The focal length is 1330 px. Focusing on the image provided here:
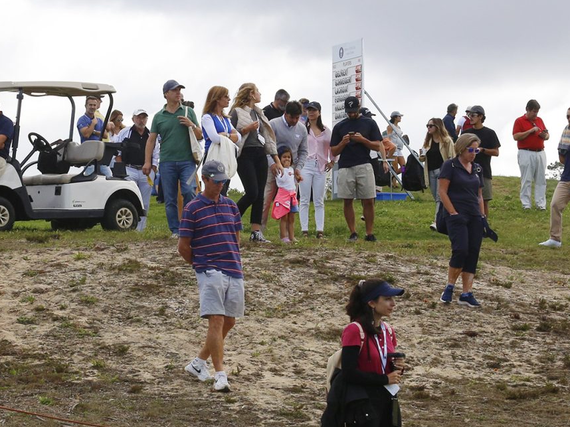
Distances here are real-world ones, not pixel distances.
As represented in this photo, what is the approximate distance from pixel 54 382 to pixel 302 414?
2.32 m

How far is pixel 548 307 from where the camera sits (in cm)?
1523

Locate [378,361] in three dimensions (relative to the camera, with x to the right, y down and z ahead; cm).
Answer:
(57, 91, 822)

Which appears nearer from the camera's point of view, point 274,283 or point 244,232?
point 274,283

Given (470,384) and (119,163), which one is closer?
(470,384)

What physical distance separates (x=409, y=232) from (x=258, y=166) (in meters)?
4.92

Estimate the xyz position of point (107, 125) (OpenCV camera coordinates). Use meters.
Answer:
(-2.75, -1.37, 20.56)

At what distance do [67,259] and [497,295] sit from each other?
16.5 ft

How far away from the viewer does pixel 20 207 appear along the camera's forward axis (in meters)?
18.2

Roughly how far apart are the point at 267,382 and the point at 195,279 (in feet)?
10.1

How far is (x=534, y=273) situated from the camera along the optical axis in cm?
1693

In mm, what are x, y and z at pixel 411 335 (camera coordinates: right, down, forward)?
(1314, 1263, 13972)

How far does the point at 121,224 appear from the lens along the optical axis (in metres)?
19.0

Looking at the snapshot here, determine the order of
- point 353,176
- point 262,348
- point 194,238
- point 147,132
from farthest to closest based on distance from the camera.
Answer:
point 147,132 > point 353,176 > point 262,348 > point 194,238

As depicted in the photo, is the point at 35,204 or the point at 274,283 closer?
the point at 274,283

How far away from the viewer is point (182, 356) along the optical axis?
42.5 ft

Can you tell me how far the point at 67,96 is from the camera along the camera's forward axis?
1933cm

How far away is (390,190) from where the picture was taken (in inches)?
1070

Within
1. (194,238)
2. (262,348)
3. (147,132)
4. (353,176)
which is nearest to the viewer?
(194,238)

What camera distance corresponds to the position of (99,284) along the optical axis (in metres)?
14.8

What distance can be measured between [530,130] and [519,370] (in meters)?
8.77

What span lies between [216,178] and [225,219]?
37 centimetres

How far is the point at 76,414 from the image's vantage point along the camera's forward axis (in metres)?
11.1
